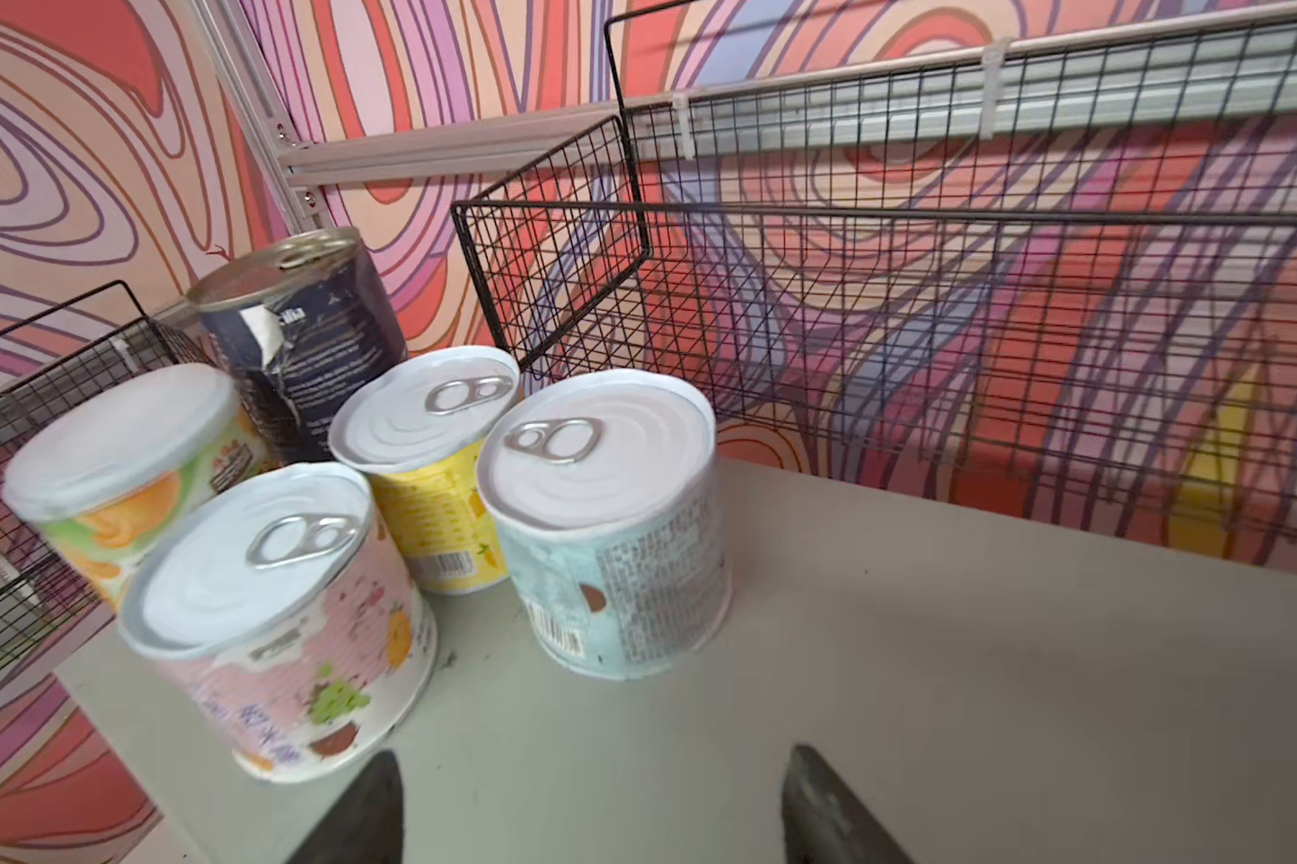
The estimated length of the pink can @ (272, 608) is 9.4 cm.
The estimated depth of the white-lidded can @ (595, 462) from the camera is 18.2 cm.
